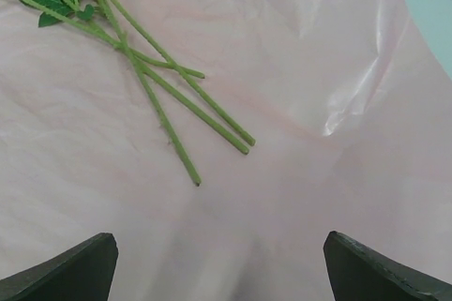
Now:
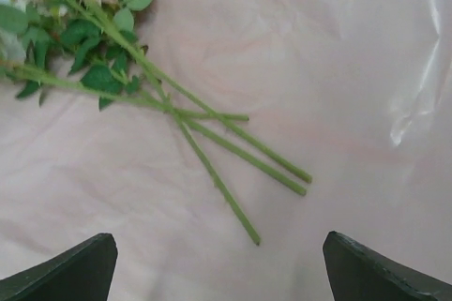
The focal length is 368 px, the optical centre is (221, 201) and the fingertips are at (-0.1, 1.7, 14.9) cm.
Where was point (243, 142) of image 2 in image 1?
[194, 97]
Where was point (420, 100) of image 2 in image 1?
[354, 102]
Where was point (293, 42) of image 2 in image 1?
[256, 28]
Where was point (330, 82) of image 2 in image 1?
[283, 68]
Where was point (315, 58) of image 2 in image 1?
[273, 46]
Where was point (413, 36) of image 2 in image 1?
[357, 49]
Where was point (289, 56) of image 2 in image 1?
[250, 39]
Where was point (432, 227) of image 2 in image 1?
[351, 203]
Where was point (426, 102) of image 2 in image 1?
[358, 105]
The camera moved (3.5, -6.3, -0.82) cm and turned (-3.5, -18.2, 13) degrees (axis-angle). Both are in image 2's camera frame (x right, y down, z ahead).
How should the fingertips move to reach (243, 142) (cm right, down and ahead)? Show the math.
In image 1: (194, 97)
Lens distortion: small
Without the rotation = (194, 97) rotated by (3.5, 18.2, -13) degrees = (286, 66)
Shift in y = 66 - 142 = -76 px
Pixels from centre = 66 - 201 = -135 px
Depth = (focal length · move down - pixels from centre · move ahead) / shift = (368 · (-6.3) - (-135) · (-0.82)) / (-76) = (-2318.4 - 110.7) / (-76) = -2429.1 / (-76) = 32.0 cm
Right of the camera = (x - centre x) · depth / focal length = (243 - 221) · 32.0 / 368 = 1.9 cm
Down from the camera = (y - centre y) · depth / focal length = (142 - 201) · 32.0 / 368 = -5.1 cm
From the fingertips = (right, down, depth) - fingertips = (1.9, -5.1, 32.0) - (-0.1, 1.7, 14.9) = (2.0, -6.8, 17.1) cm
Between the fingers? no
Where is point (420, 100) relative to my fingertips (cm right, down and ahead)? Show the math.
In image 1: (354, 102)
Lens distortion: small
Without the rotation = (354, 102) rotated by (3.5, 18.2, -13) degrees = (477, 8)
Shift in y = 8 - 100 = -92 px
Pixels from centre = 8 - 201 = -193 px
Depth = (focal length · move down - pixels from centre · move ahead) / shift = (368 · (-6.3) - (-193) · (-0.82)) / (-92) = (-2318.4 - 158.26) / (-92) = -2476.66 / (-92) = 26.9 cm
Right of the camera ≈ 14.7 cm
Down from the camera ≈ -7.5 cm
From the fingertips = (right, down, depth) - fingertips = (14.7, -7.5, 26.9) - (-0.1, 1.7, 14.9) = (14.8, -9.2, 12.0) cm
Between the fingers? no
